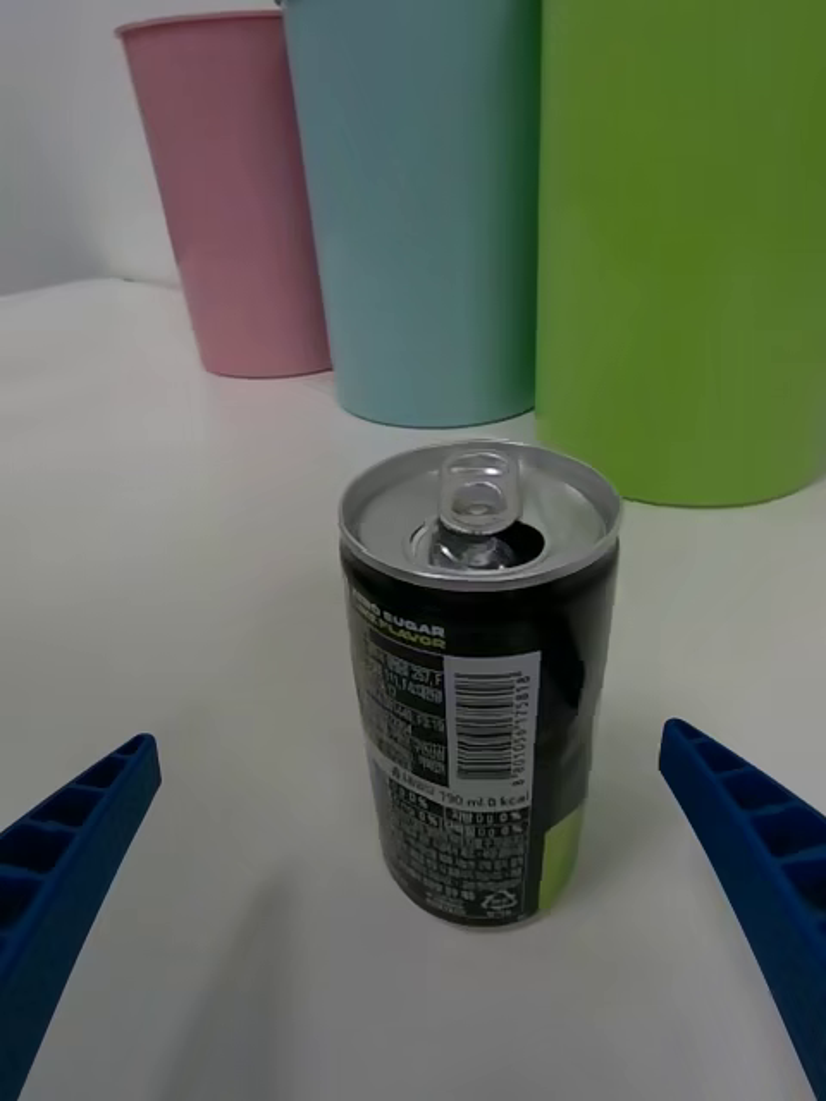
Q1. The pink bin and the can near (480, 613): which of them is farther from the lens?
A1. the pink bin

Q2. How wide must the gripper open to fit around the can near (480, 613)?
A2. approx. 48 mm

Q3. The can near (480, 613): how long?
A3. approx. 112 mm

